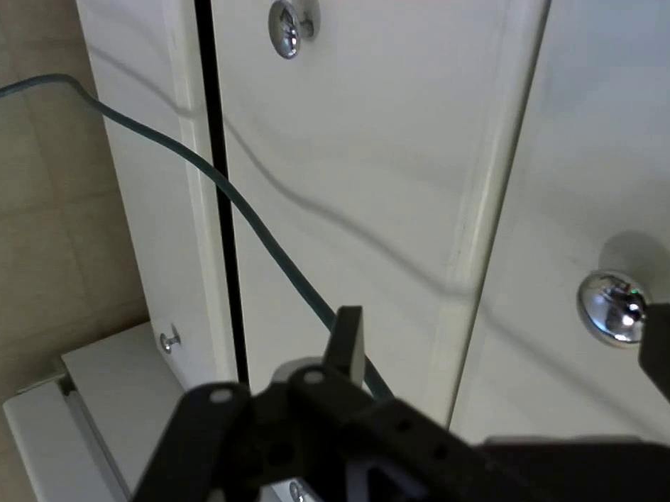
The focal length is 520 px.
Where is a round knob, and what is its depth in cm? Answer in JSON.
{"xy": [612, 298], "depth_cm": 20.0}
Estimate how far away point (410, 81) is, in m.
0.253
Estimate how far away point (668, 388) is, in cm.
14.5
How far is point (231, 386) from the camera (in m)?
0.111
